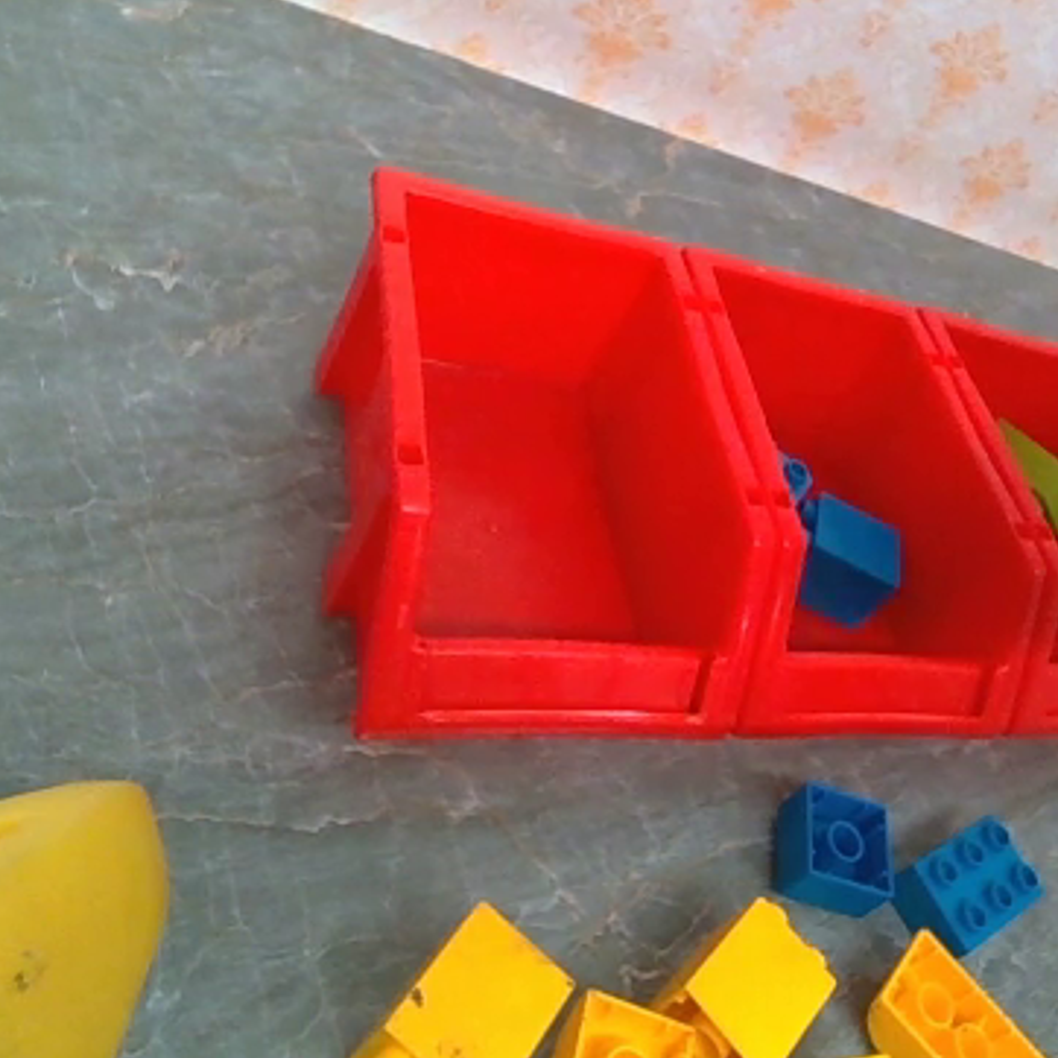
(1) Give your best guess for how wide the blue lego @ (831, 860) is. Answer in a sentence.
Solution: To grasp the blue lego @ (831, 860), the gripper must open about 38 millimeters.
